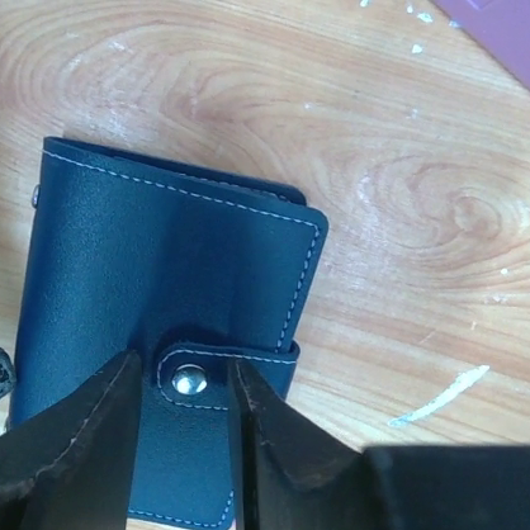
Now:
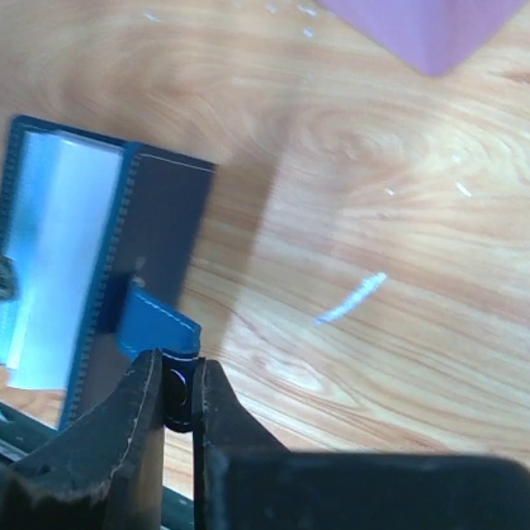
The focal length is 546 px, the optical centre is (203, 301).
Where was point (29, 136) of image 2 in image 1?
moved
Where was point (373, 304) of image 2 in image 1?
[468, 401]
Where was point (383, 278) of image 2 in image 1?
[484, 371]
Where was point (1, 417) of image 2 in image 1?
out of view
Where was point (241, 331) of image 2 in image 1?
hidden
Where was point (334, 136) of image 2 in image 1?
[440, 197]
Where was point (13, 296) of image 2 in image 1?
moved
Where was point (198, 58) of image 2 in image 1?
[244, 67]
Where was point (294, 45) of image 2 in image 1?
[396, 64]
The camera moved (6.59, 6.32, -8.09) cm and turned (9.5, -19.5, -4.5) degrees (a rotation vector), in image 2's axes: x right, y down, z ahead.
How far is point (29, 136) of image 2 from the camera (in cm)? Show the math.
In image 1: it moved, so can't triangulate
Estimated depth ≈ 19.6 cm
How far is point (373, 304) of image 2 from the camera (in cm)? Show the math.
In image 1: (468, 401)
Lens distortion: small
Corrected for the turn = (468, 401) rotated by (-9.5, 19.5, 4.5) degrees = (767, 581)
Disparity in x = 767 - 373 = 394 px
Pixels from centre = 767 - 203 = 564 px
Depth = (focal length × move right - pixels from centre × move ahead) / disparity = (546 × 6.59 - 564 × (-8.09)) / 394 = (3598.14 - (-4562.76)) / 394 = 8160.9 / 394 = 20.7 cm
